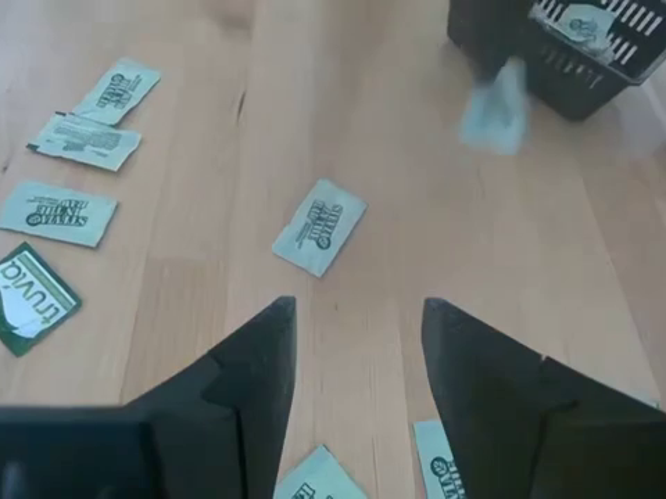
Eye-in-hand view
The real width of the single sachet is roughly 3.5 cm.
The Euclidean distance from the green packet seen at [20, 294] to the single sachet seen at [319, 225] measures 16.7 cm.
